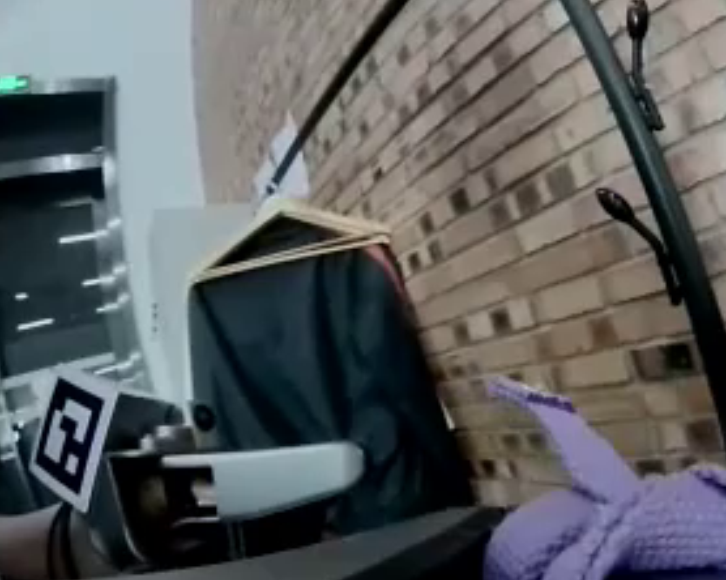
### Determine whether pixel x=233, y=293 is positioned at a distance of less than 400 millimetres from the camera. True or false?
False

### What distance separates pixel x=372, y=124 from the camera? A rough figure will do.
About 38 inches

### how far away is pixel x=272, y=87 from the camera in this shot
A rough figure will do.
About 59 inches

